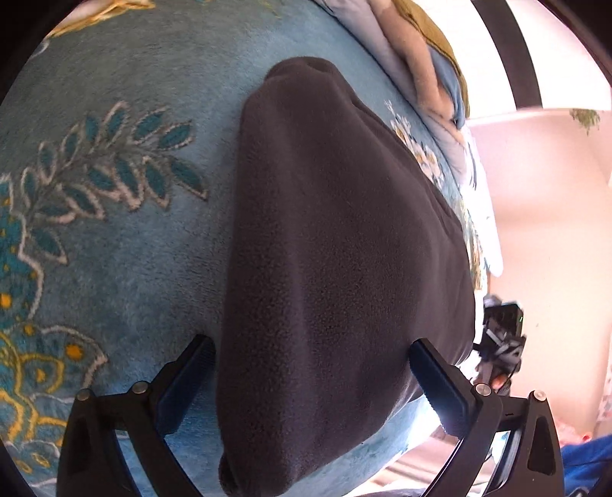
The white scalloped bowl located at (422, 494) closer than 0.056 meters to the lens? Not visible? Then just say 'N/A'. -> N/A
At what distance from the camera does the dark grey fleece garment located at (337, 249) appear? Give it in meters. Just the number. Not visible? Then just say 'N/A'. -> 0.114
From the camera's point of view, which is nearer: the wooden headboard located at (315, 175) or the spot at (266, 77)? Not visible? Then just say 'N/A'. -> N/A
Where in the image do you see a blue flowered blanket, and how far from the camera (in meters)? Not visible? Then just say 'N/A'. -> (134, 237), 0.077 meters
